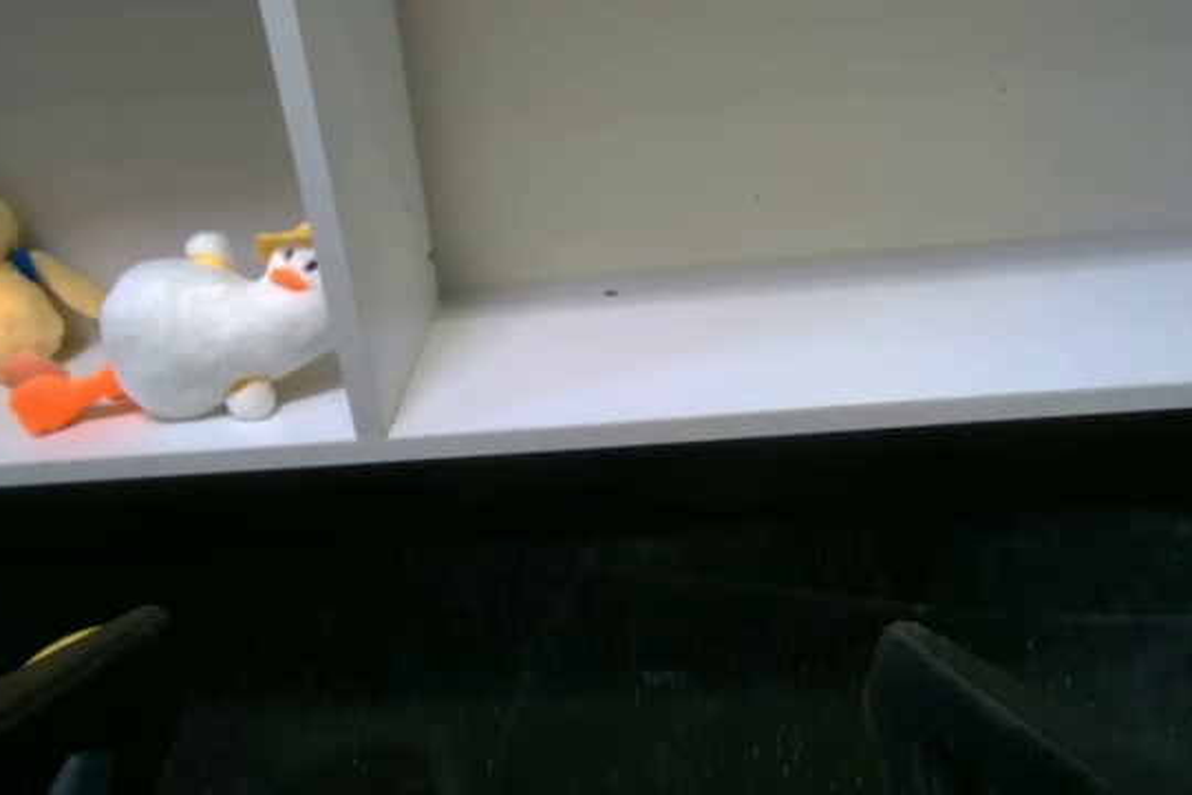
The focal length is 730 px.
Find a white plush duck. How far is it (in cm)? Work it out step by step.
Location: (213, 332)
Endpoints: (163, 262), (174, 418)
Span in the image = sqrt((174 - 163)**2 + (418 - 262)**2) = 156 px
Physical span ~ 7.3 cm
Distance from the camera = focal length * physical span / span in the image = 730 * 7.3 / 156 = 34.2 cm
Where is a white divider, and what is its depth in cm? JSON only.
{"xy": [336, 47], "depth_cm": 28.9}
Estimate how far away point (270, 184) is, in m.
0.43
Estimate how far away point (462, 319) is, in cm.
43.8
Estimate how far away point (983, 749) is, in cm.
7.3
